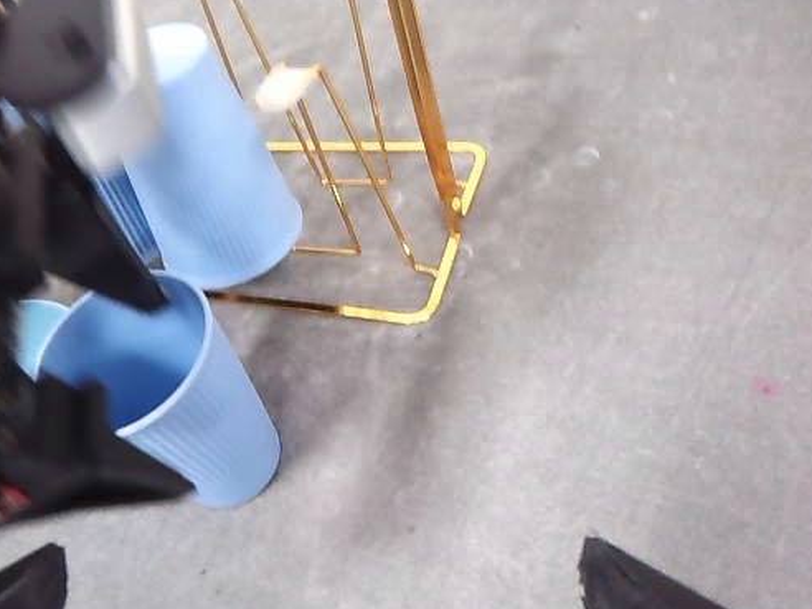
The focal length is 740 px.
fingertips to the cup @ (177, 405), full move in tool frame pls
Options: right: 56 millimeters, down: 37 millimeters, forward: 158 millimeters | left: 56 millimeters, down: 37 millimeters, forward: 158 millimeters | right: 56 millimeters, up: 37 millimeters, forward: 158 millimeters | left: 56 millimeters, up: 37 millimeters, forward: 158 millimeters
left: 56 millimeters, down: 37 millimeters, forward: 158 millimeters

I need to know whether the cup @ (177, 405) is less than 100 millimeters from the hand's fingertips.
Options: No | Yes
No

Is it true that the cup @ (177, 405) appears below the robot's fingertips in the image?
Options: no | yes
no

